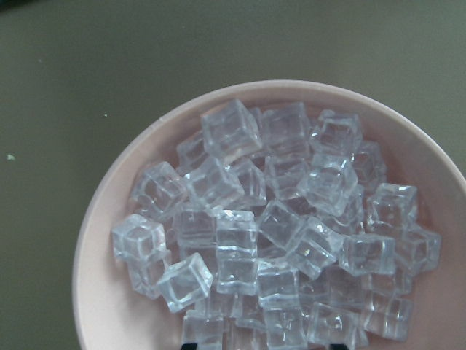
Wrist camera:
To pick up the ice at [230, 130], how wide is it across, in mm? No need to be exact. About 29 millimetres.
